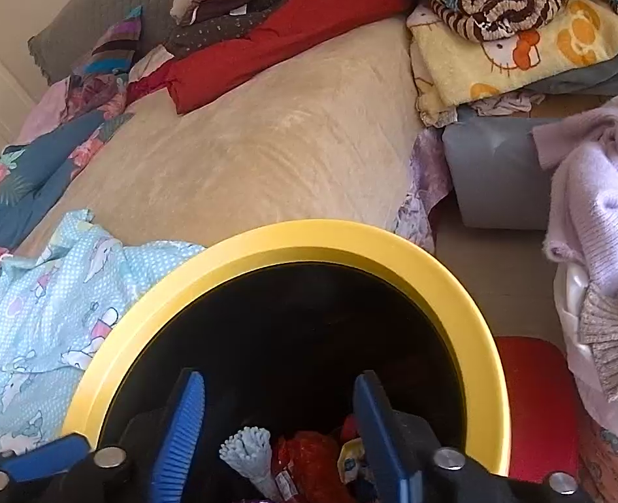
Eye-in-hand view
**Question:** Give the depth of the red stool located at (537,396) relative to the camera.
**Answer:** Roughly 346 millimeters.

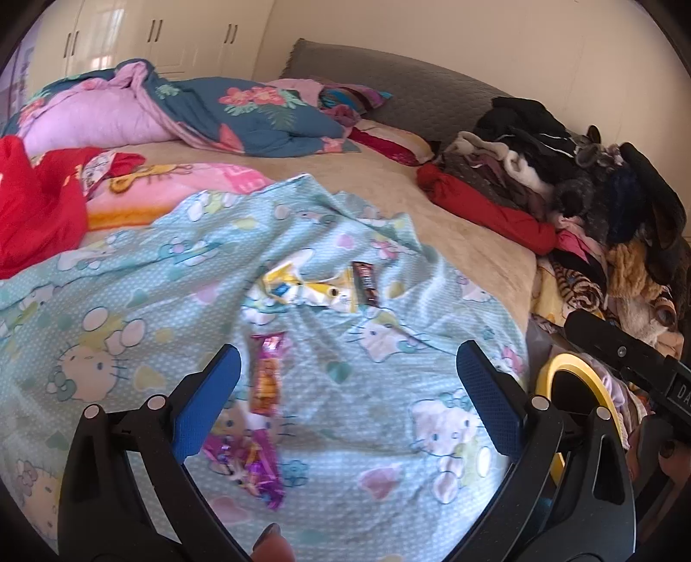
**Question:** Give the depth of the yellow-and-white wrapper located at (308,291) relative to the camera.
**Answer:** Roughly 291 millimeters.

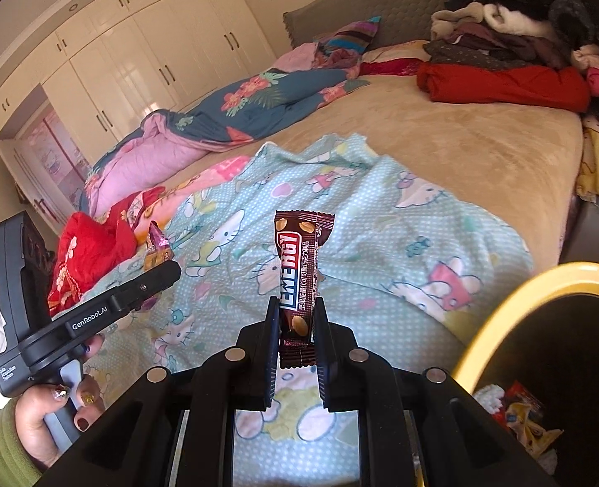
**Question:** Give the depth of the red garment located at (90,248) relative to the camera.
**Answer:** Roughly 516 millimeters.

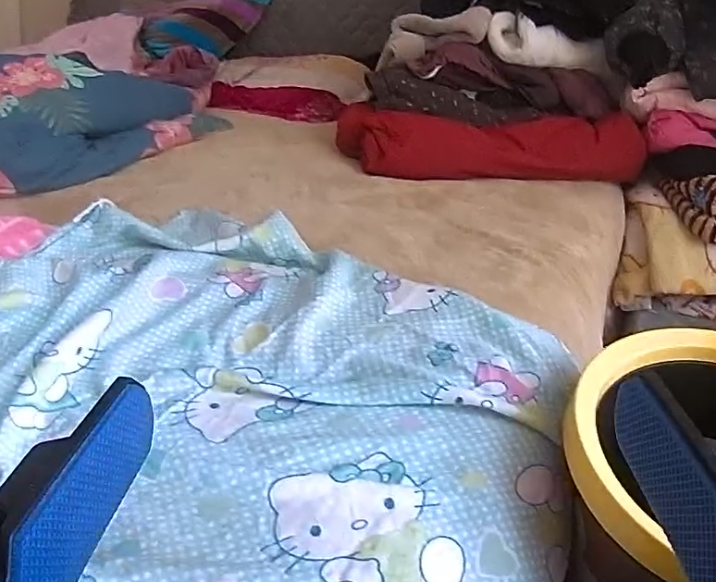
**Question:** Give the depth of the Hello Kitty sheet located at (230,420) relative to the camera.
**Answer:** Roughly 387 millimeters.

